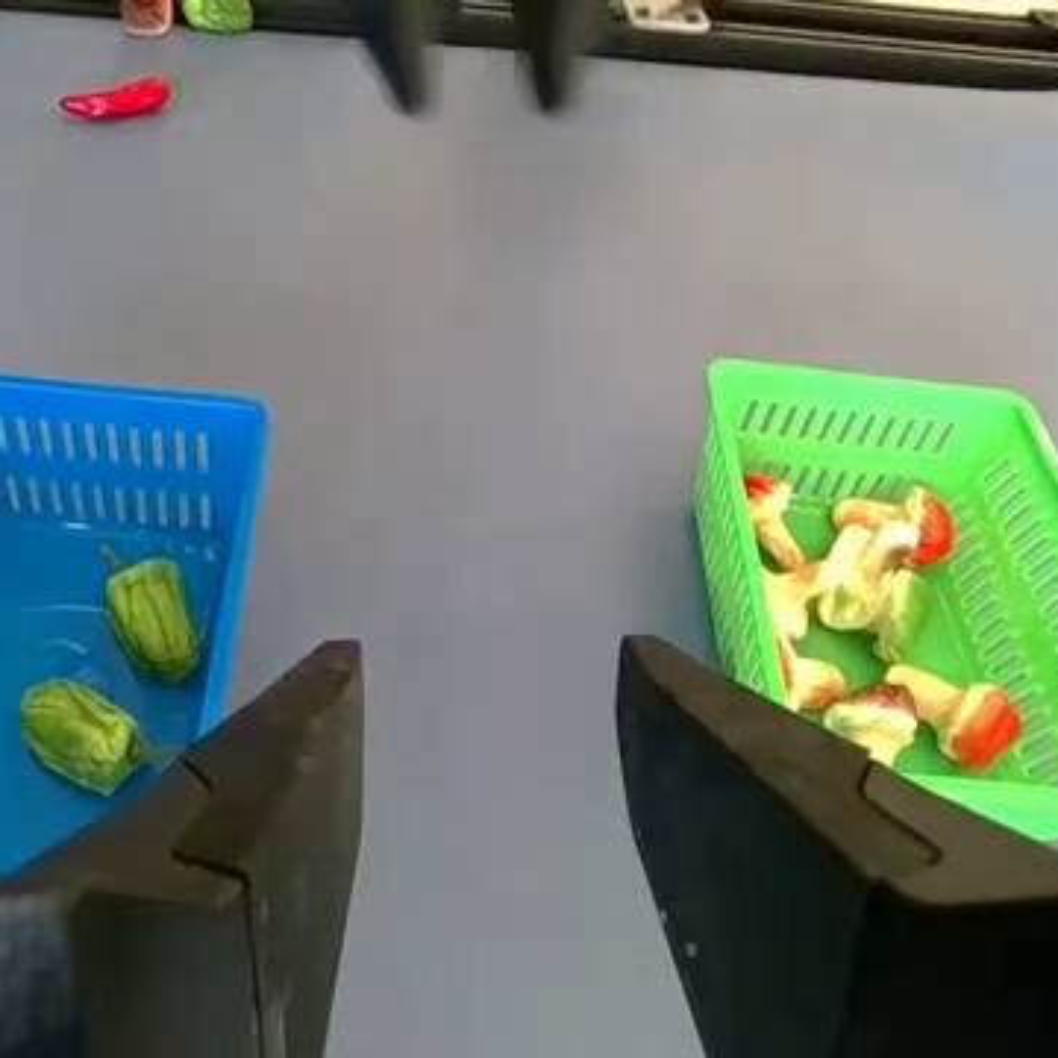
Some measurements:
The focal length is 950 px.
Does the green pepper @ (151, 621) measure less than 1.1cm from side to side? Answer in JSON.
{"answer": false}

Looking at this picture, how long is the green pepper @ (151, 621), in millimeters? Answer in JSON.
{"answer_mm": 36}

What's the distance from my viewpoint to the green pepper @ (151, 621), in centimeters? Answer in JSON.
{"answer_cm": 27.9}

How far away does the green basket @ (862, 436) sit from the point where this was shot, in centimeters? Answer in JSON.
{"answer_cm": 33.6}

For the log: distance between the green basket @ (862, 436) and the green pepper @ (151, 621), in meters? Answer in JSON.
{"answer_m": 0.252}

